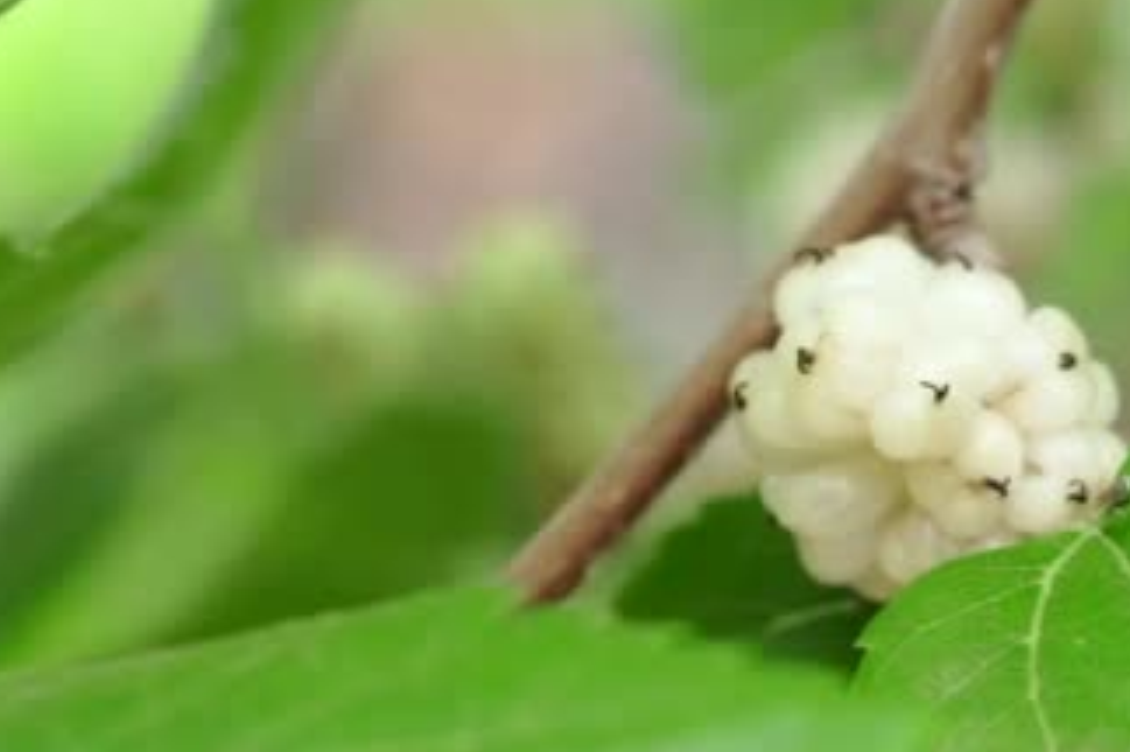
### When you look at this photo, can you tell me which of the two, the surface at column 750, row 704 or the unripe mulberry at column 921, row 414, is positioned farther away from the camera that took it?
The unripe mulberry at column 921, row 414

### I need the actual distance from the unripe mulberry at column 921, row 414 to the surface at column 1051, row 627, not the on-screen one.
1.0 centimetres

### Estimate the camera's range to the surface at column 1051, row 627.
16.3 centimetres

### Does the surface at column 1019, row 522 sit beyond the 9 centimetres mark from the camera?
Yep

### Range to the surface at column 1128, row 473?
17.1 centimetres

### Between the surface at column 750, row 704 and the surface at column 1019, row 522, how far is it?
2.9 centimetres

